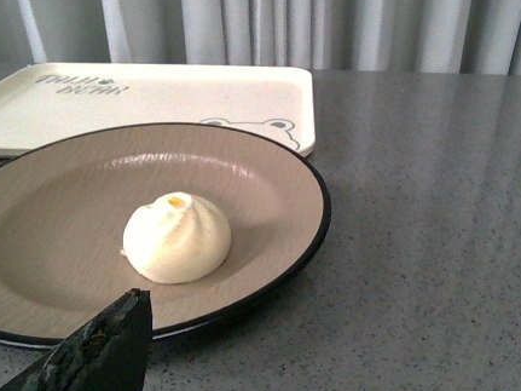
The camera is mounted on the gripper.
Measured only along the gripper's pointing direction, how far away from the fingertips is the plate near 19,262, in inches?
about 5.3 inches
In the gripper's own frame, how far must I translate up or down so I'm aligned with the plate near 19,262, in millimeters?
down by 95 millimeters
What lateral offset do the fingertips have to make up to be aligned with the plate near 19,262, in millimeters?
left by 163 millimeters
